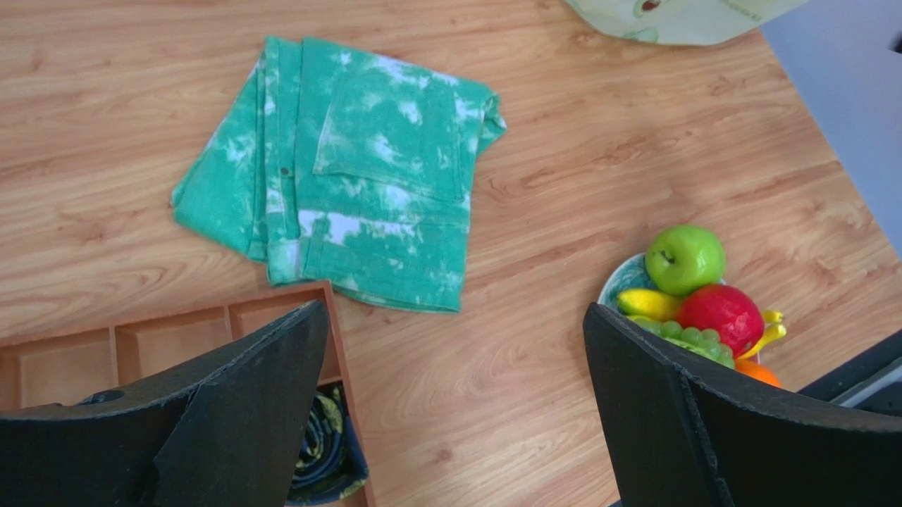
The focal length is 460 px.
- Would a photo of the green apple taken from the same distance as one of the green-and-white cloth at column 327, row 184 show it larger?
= no
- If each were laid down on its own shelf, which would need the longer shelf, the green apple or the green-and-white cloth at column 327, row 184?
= the green-and-white cloth
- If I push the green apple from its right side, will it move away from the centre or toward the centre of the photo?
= toward the centre
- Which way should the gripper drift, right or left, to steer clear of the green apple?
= left
